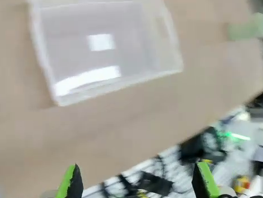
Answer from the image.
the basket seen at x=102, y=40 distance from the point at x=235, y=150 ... 820 mm.
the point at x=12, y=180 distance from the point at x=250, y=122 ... 989 mm.
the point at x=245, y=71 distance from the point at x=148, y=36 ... 500 mm.
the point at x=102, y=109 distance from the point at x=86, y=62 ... 103 mm.
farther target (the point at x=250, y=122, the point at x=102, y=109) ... The point at x=250, y=122.
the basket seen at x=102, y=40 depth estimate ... 434 mm.
